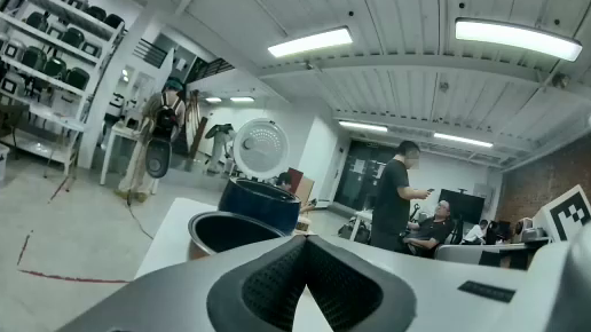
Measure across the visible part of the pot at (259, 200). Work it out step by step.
Actual size: about 24.8 cm
Opposite edges: (224, 189), (296, 216)
Apparent size = sqrt((296 - 224)^2 + (216 - 189)^2) = 77 px
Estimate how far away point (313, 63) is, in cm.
254.7
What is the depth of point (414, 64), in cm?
182.5
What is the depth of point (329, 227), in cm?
363.6
